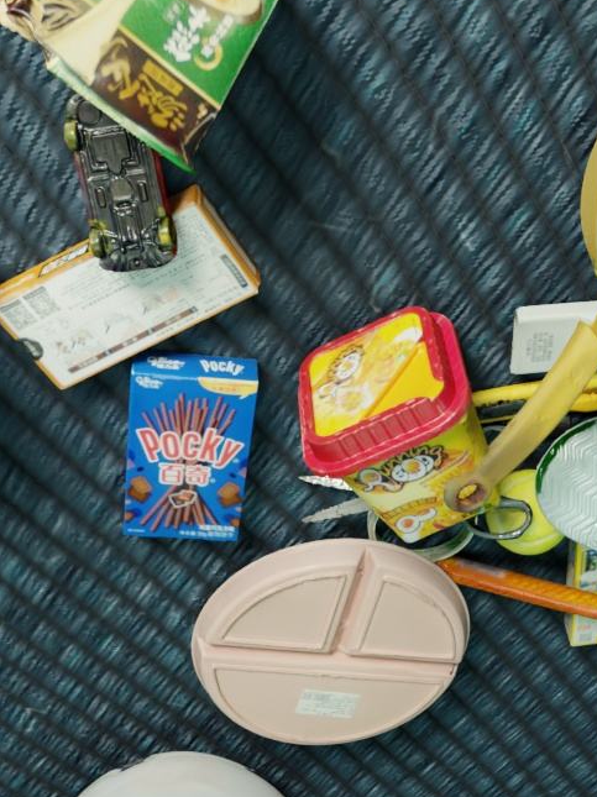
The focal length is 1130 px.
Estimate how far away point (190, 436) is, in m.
0.79
